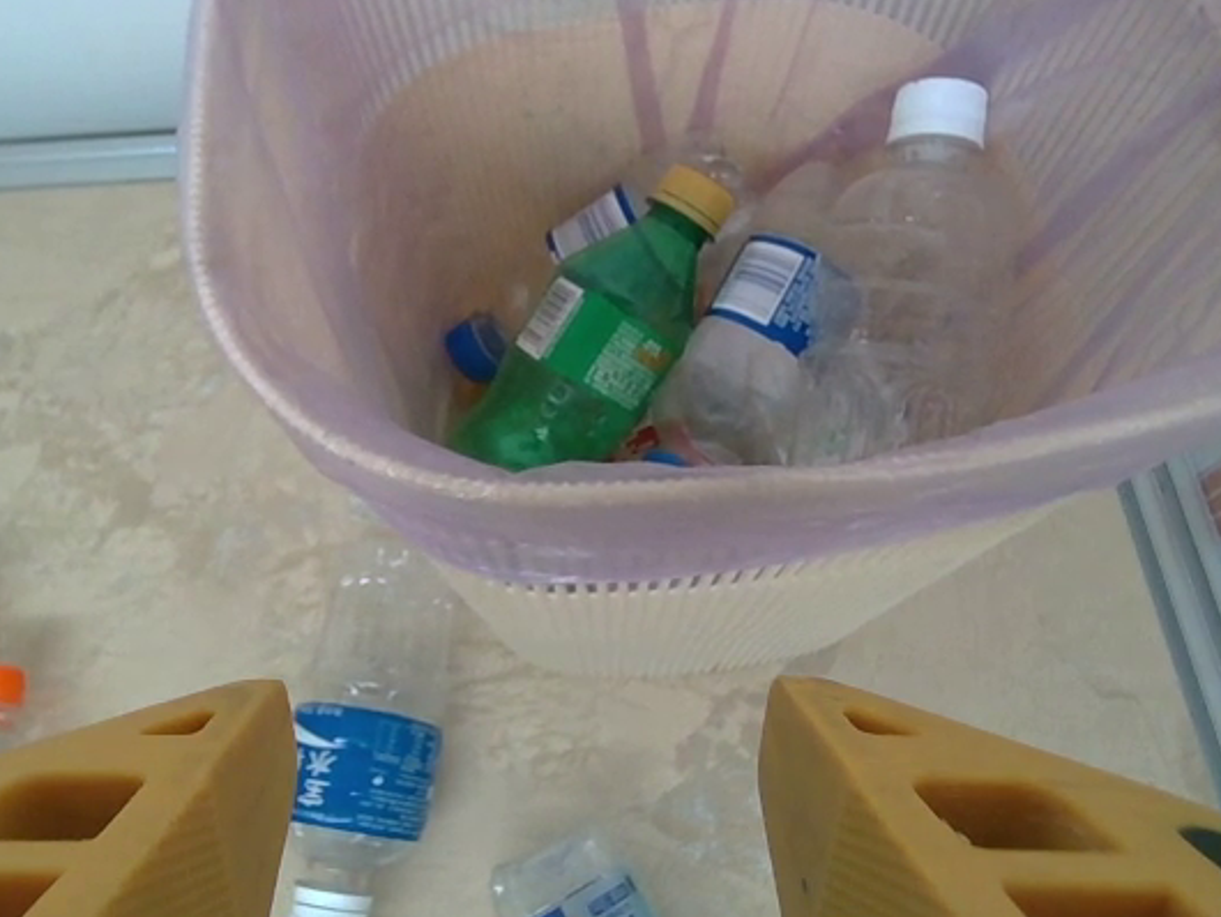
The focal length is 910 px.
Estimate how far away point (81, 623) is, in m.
0.463
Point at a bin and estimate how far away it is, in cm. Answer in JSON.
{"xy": [275, 376], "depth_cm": 17.1}
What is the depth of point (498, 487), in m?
0.156
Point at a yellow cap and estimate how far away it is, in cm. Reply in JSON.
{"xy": [696, 196], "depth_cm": 35.0}
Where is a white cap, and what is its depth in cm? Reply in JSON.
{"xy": [938, 111], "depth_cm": 30.3}
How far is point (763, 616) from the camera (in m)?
0.300
